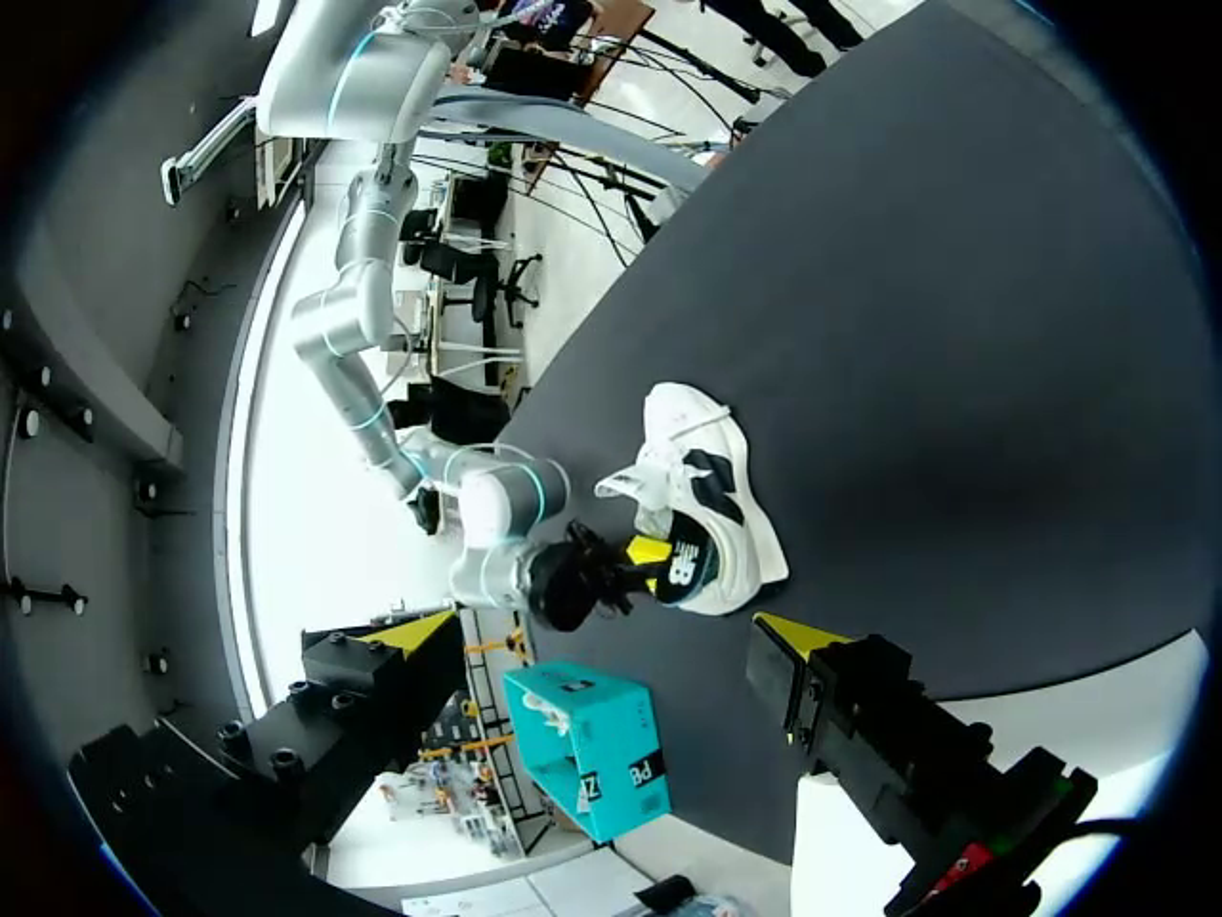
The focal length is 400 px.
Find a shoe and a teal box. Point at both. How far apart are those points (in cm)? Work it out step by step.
Shoe: pixel (690, 486), depth ≈ 41.1 cm
Teal box: pixel (600, 768), depth ≈ 52.3 cm
Difference in the image plane ≈ 47.9 cm
Depth difference = 52.3 - 41.1 = 11.2 cm
Straight-line distance = sqrt(difference in the image plane^2 + depth difference^2) = sqrt(47.9^2 + 11.2^2) = 49.2 cm
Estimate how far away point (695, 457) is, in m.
0.43
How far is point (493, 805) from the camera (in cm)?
229.1
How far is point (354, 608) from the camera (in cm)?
268.0
